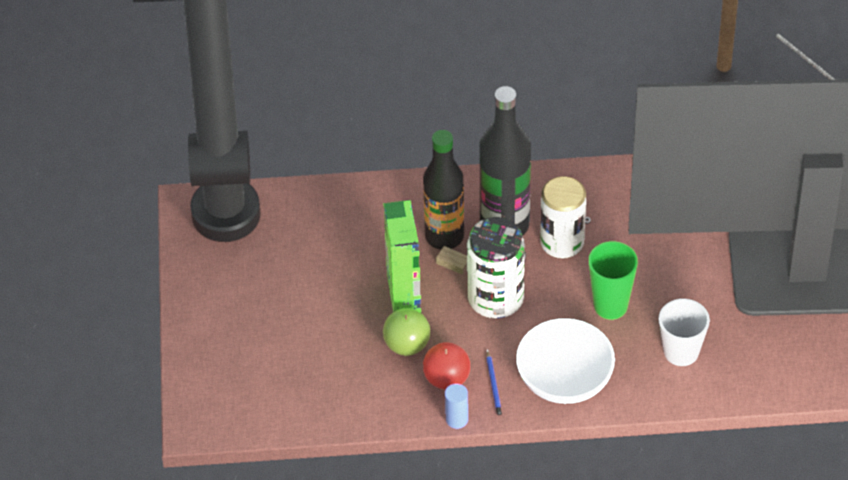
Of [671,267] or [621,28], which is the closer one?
[671,267]

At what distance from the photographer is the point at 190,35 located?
410.5cm

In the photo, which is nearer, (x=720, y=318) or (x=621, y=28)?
(x=720, y=318)

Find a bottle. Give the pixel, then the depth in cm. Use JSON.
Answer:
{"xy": [505, 165], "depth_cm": 418.6}

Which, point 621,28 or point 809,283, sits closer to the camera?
point 809,283

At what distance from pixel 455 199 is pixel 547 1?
1.340m

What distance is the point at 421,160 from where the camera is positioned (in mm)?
5271

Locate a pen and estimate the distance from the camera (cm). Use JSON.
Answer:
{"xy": [493, 384], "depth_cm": 416.7}

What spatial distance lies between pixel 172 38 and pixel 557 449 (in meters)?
1.177

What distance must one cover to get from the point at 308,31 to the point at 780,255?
1.456m

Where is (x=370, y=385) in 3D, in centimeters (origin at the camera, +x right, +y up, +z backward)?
(-7.8, -21.2, -417.9)

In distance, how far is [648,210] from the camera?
416.5 centimetres

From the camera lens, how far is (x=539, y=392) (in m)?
4.109

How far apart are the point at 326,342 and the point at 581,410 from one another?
15.44 inches

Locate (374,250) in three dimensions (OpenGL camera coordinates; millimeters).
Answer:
(-75, -16, -4328)

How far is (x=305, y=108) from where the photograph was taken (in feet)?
17.557

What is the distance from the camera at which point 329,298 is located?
14.026 ft

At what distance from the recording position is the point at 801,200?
4.109m

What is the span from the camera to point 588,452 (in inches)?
192.04
